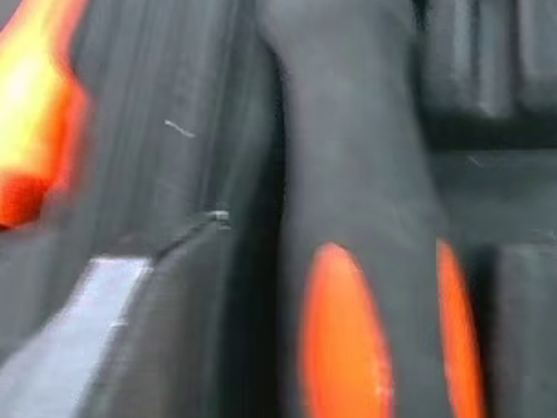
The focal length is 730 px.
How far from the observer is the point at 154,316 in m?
0.078

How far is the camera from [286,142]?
0.111 meters

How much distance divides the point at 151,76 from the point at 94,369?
0.060 m

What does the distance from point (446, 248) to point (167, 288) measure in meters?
0.038

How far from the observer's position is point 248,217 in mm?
107

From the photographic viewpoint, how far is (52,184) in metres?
0.118

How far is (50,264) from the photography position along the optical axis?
0.113 m

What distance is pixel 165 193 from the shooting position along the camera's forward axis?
0.107 meters

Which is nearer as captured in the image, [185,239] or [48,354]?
[48,354]

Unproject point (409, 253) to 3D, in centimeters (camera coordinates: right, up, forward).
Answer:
(1.7, -0.6, 9.5)

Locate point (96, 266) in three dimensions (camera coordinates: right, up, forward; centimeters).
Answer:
(-2.0, -0.7, 8.5)

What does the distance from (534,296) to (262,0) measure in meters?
0.063

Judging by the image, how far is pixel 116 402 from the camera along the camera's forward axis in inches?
2.66

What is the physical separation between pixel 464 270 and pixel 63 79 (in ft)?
0.232

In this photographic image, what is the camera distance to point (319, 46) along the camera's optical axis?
11.2cm

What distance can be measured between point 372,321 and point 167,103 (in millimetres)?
47

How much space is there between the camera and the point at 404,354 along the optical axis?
3.49 inches

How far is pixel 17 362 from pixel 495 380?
0.197 feet

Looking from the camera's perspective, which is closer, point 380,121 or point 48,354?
point 48,354

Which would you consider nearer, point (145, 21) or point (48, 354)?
point (48, 354)

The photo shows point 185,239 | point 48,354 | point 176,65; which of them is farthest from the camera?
point 176,65

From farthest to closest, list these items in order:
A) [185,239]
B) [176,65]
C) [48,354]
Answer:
[176,65] → [185,239] → [48,354]

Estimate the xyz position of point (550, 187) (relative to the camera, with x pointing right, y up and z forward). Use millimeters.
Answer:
(43, 3, 110)
